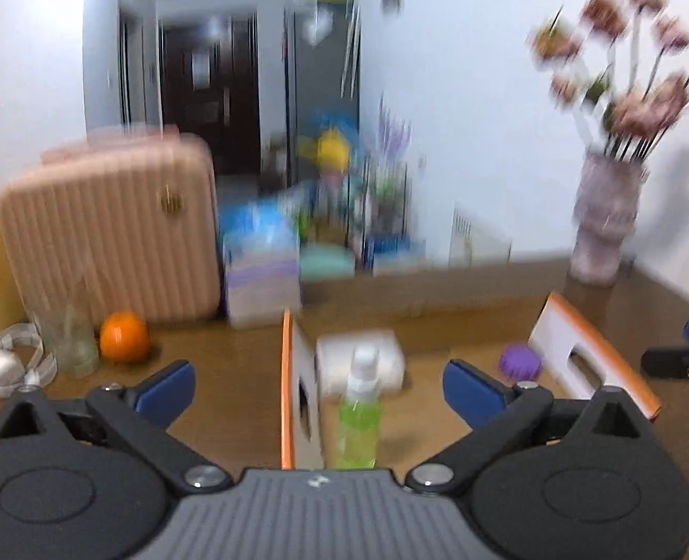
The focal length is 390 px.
i need the depth for the point at 293,163
Report lengths in m. Answer in JSON.

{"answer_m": 3.08}

What is the depth value of the point at 310,72 in m? Answer in JSON.

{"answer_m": 2.69}

The point at 586,54 is less than 0.4m from camera, true? Answer in JSON.

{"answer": false}

